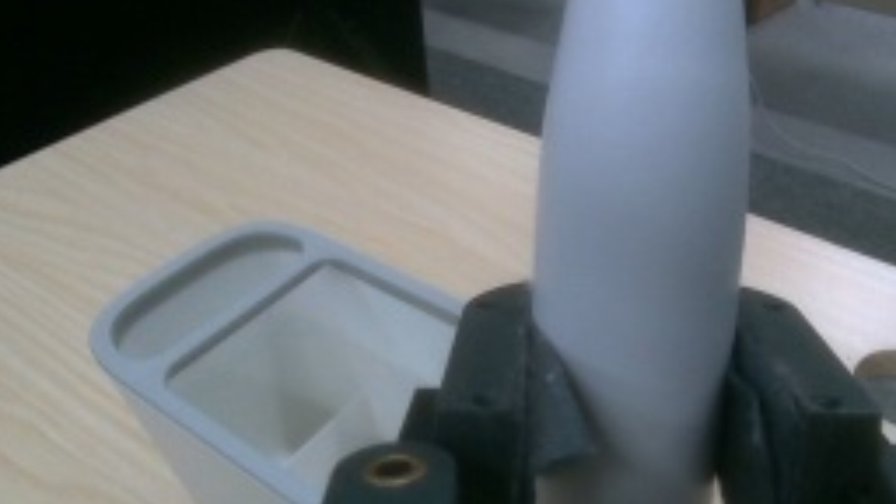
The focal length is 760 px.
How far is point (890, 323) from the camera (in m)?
0.39
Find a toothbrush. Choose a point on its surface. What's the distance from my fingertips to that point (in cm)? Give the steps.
Where the fingertips would meet: at (611, 338), depth ≈ 11.2 cm
Toothbrush: at (638, 278), depth ≈ 8.3 cm
Forward = object depth - fingertip depth = 8.3 - 11.2 = -2.9 cm
Right of the fingertips ≈ 0.1 cm
Down from the fingertips ≈ -0.8 cm
Straight-line distance = √(forward² + right² + down²) = √((-2.9)² + 0.1² + (-0.8)²) = 3.0 cm
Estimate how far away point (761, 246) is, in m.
0.44
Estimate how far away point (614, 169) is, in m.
0.08
